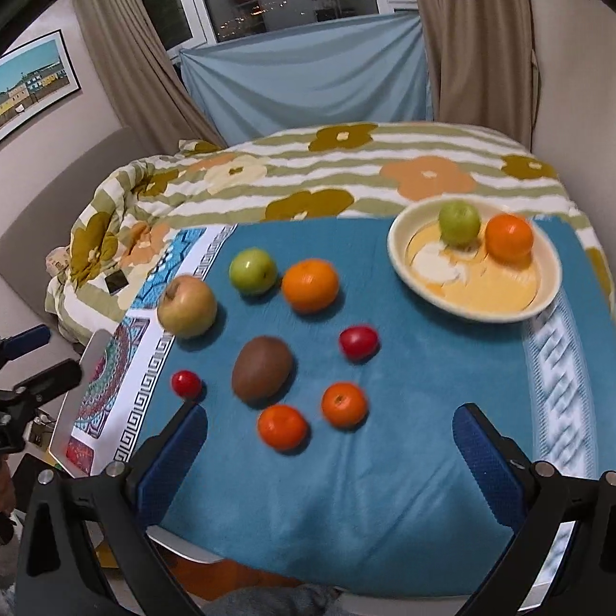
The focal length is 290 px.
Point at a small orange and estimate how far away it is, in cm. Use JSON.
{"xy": [310, 283], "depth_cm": 27.3}
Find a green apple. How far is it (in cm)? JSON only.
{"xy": [252, 272], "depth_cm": 30.0}
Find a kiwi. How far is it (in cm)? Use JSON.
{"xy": [263, 366], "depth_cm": 23.9}
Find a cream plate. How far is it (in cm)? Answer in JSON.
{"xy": [416, 217], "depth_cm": 33.1}
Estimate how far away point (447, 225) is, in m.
0.294
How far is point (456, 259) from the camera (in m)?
0.304
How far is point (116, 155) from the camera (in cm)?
105.1
